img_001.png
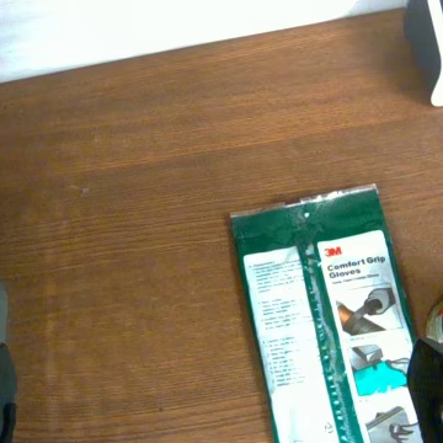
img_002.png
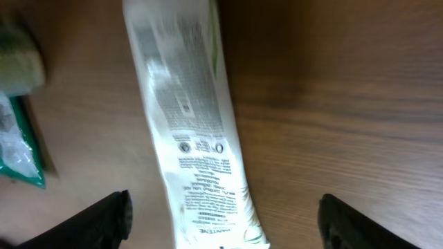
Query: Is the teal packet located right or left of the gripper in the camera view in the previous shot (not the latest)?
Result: Right
